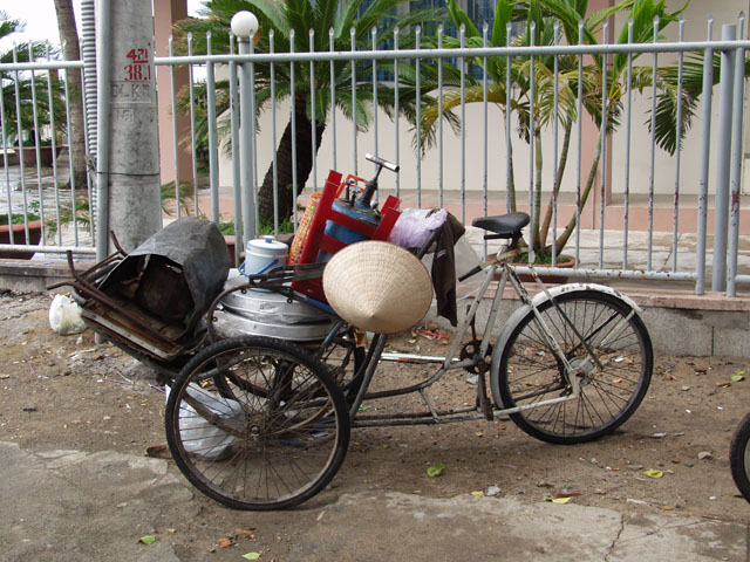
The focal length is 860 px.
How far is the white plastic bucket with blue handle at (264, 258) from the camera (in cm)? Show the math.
Opposite edges: (244, 257), (288, 257)
True size ≈ 19.6 cm
Size in pixels = 288 - 244 = 44 px
Distance from the camera = focal length × true size / size in pixels = 860 × 19.6 / 44 = 383.1 cm
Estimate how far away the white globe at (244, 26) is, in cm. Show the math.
Opposite edges: (230, 25), (259, 25)
True size ≈ 19.0 cm
Size in pixels = 259 - 230 = 29 px
Distance from the camera = focal length × true size / size in pixels = 860 × 19.0 / 29 = 563.4 cm
